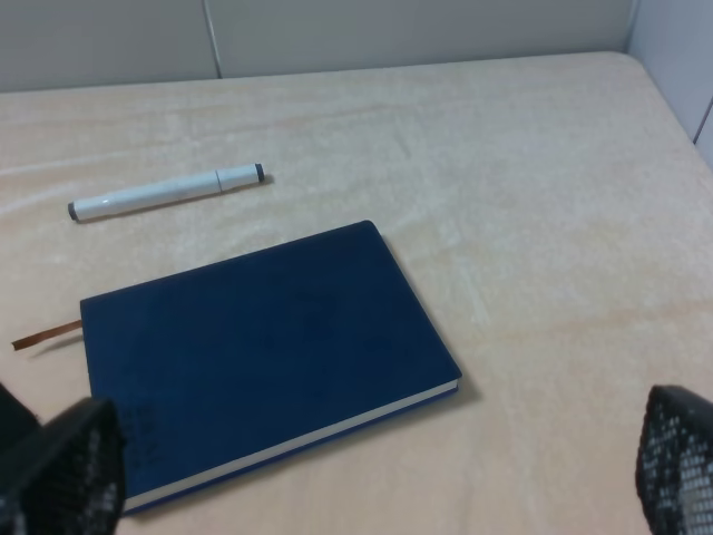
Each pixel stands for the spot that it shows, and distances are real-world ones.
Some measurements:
The Euclidean distance from pixel [226, 89] to pixel [353, 227] measures 0.230 m.
Pixel [566, 164] lies at roughly 0.557 m from the camera.
The direct distance between pixel [242, 216] and pixel [566, 164] works out to 0.265 m.
The nearer to the camera, of pixel [58, 91] and pixel [353, 227], is pixel [353, 227].
The z-distance from the camera to pixel [439, 397] is 0.408 m.
The distance from the camera to pixel [185, 246] is 0.502 m.
Of pixel [242, 216] and pixel [226, 89], the camera is farther from pixel [226, 89].
